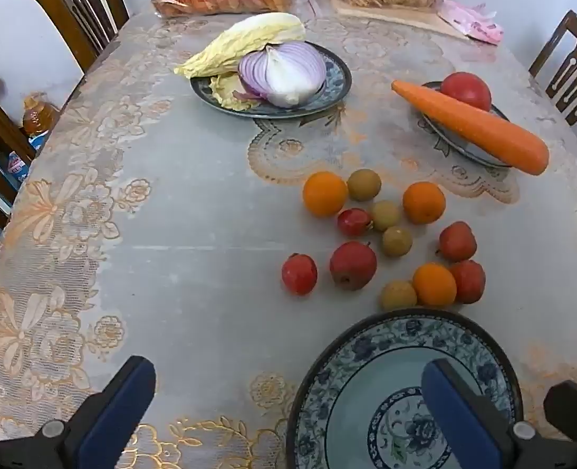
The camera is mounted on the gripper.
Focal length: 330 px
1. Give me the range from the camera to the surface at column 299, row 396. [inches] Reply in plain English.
Along the camera's viewing axis, the surface at column 299, row 396 is 6.7 in out.
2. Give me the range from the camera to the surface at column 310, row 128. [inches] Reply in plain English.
Along the camera's viewing axis, the surface at column 310, row 128 is 12.2 in out.
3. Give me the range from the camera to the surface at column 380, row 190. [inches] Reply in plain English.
Along the camera's viewing axis, the surface at column 380, row 190 is 10.2 in out.
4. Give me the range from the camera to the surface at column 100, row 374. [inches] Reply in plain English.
Along the camera's viewing axis, the surface at column 100, row 374 is 7.3 in out.
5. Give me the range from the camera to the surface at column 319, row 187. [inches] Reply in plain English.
Along the camera's viewing axis, the surface at column 319, row 187 is 9.4 in out.
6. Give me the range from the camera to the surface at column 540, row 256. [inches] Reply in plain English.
Along the camera's viewing axis, the surface at column 540, row 256 is 10.2 in out.
